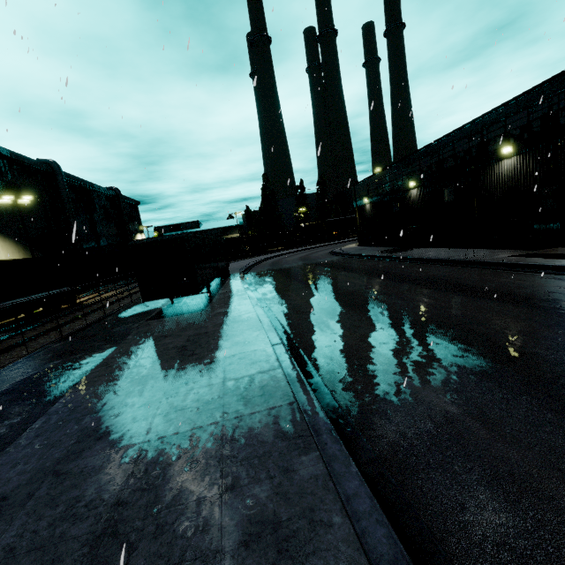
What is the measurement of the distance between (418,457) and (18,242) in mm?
38117

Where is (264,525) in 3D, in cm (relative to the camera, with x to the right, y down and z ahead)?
(-18, 245, 284)

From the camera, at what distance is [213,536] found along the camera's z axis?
111 inches

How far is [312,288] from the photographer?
15.9 meters

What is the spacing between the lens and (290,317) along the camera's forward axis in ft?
35.9

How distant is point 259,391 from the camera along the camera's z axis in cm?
539

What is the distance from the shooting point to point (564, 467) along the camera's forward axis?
10.5ft

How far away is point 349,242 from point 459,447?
5384 centimetres

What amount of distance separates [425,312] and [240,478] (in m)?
7.61

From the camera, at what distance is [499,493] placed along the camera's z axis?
3.04 metres

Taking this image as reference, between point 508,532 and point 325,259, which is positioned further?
point 325,259

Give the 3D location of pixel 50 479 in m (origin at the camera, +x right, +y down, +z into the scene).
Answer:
(-3.25, 2.77, 3.97)

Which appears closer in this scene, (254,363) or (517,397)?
(517,397)

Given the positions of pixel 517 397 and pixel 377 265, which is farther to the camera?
pixel 377 265

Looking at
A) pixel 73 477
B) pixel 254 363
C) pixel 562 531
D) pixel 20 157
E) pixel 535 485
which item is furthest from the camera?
pixel 20 157

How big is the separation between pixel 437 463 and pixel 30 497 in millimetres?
5273

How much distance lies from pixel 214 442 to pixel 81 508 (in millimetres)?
1655

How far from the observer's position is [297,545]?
261cm

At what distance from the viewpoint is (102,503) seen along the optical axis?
11.2ft

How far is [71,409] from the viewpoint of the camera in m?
5.91

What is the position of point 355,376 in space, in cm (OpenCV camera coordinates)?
(152, 196, 588)

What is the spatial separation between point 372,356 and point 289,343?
241 cm

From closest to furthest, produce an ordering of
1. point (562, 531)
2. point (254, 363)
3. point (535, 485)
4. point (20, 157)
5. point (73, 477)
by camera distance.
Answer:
point (562, 531), point (535, 485), point (73, 477), point (254, 363), point (20, 157)
